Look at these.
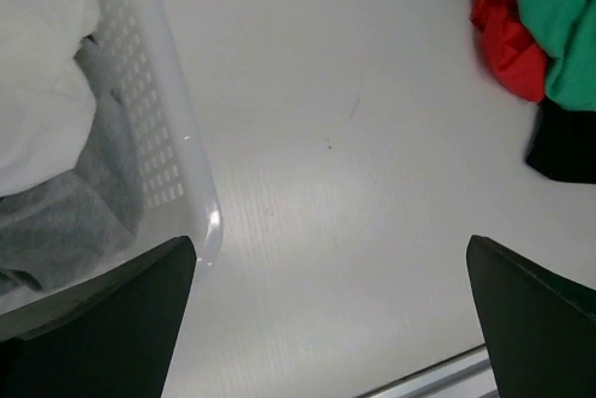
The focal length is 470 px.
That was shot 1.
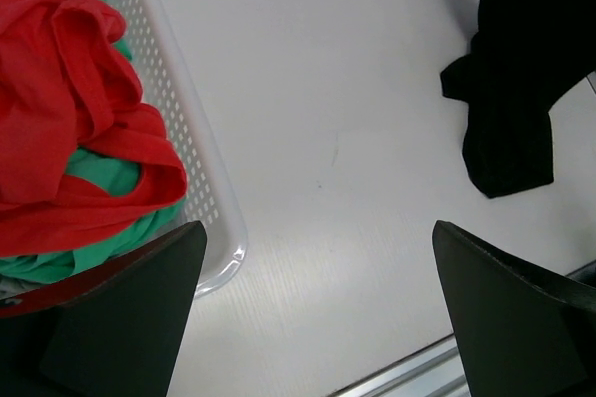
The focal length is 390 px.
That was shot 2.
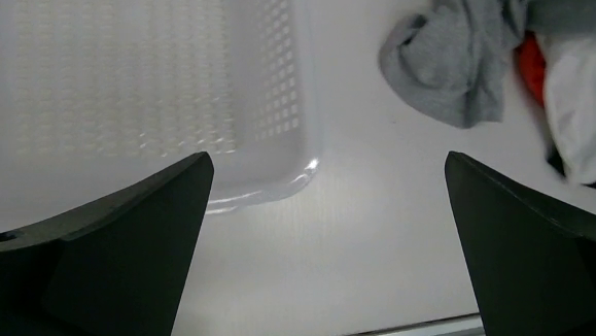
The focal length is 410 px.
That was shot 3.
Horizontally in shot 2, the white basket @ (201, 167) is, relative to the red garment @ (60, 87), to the right.
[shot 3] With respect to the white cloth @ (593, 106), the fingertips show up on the left side of the frame.
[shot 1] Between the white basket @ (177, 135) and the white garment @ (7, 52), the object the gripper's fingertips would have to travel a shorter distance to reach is the white basket.
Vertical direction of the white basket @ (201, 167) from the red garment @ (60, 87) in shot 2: down
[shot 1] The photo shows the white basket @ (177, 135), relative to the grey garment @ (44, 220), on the right.
